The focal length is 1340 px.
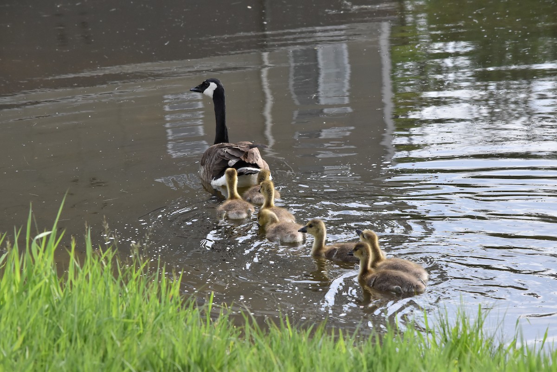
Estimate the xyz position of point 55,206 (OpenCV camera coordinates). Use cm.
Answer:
(-273, 25, 1639)

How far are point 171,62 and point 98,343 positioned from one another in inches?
1103

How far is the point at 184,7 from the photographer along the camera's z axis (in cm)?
5319

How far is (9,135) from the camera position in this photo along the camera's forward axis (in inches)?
925

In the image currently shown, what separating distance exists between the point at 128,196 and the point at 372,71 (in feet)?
45.4

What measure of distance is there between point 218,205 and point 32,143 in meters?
7.23

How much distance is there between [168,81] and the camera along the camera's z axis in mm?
31000

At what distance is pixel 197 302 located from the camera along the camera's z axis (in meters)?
10.7

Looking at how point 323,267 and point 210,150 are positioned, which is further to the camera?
point 210,150

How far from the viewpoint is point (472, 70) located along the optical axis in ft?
94.7

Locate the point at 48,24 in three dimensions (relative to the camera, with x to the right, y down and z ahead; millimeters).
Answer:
(-8291, -5811, 48187)

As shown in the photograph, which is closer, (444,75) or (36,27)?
(444,75)

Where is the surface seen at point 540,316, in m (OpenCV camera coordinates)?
(1.87, 0.93, 9.53)

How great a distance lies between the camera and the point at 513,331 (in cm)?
917

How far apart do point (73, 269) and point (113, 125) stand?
15.7 metres

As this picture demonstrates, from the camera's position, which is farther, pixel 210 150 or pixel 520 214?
pixel 210 150

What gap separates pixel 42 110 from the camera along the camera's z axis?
27141 millimetres

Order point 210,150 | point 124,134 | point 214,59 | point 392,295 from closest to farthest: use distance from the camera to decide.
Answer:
1. point 392,295
2. point 210,150
3. point 124,134
4. point 214,59

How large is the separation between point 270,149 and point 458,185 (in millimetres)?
5686

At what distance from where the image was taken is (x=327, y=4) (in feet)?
170

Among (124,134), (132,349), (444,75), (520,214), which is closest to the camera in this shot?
(132,349)

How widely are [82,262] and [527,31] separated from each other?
2616 centimetres

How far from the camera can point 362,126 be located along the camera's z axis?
72.3 ft
